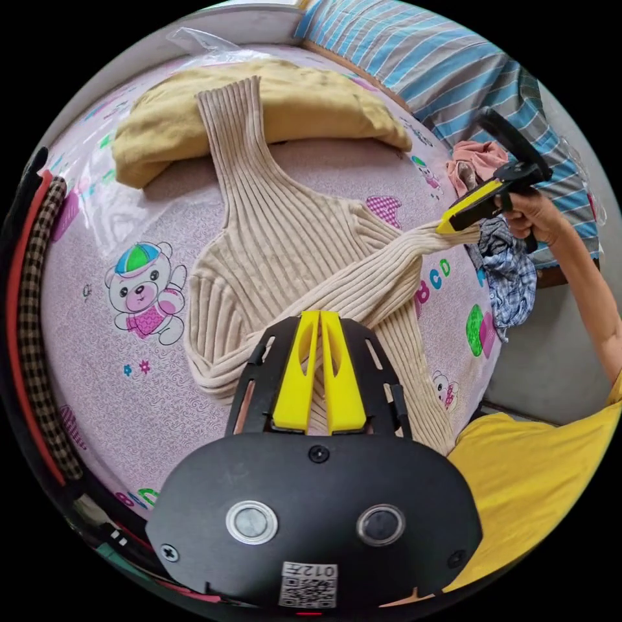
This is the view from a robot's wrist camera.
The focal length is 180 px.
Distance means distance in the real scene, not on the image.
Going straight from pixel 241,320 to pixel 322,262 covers 126 millimetres.
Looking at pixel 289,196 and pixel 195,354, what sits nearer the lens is pixel 195,354.
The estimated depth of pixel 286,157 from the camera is 243 millimetres.
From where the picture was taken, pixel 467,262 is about 403 millimetres away.
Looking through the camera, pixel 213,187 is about 203 millimetres away.
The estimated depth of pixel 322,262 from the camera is 236 millimetres.
